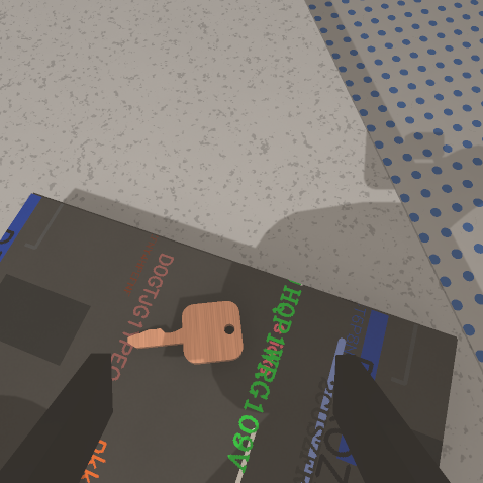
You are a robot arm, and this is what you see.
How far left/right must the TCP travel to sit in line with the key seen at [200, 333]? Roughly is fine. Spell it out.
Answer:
left by one centimetre
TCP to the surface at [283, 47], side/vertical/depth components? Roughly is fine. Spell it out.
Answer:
right by four centimetres, up by fourteen centimetres, forward by fifteen centimetres
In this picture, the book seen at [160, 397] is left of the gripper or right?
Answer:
left
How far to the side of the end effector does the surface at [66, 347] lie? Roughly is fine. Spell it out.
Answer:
left by six centimetres
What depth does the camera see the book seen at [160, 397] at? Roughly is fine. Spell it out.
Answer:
fifteen centimetres
